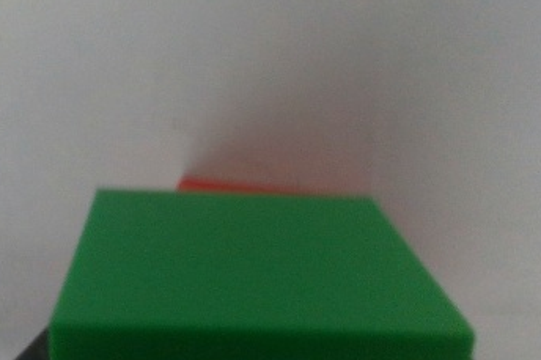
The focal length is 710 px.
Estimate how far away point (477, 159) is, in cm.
17.0
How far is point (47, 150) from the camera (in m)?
0.177
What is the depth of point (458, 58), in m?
0.166
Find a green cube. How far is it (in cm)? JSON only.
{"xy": [261, 334], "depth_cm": 9.1}
